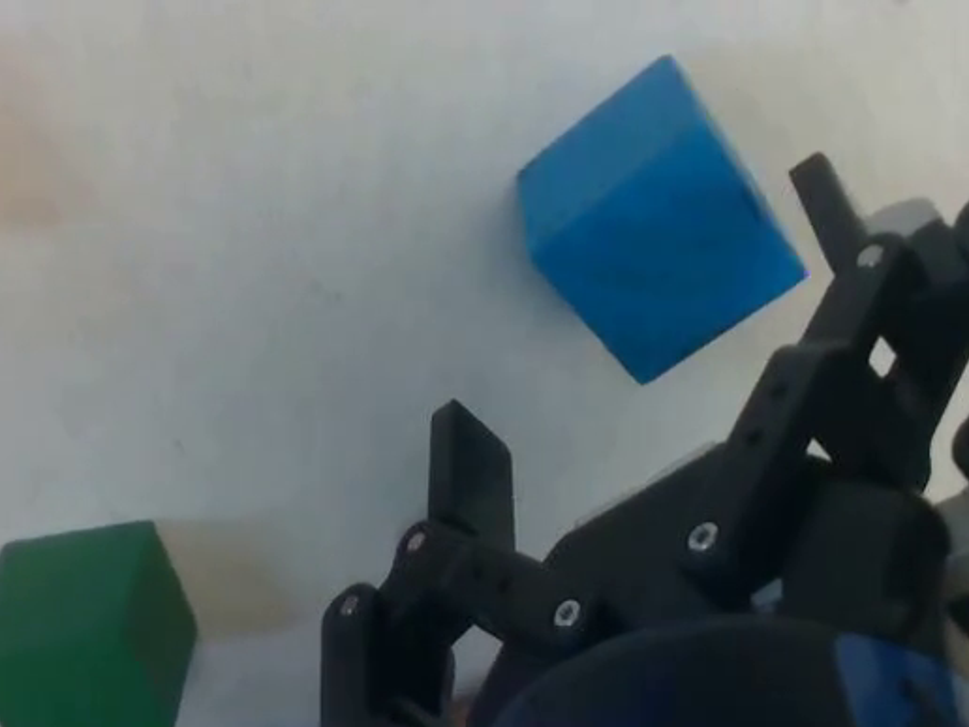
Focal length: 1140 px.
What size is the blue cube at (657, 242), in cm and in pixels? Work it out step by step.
Physical size ≈ 6.6 cm
Edge pixels: (578, 122), (718, 334)
Apparent size = √((718 - 578)² + (334 - 122)²) = 254 px
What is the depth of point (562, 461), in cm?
36.4
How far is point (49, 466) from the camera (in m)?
0.356
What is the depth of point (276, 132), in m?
0.297
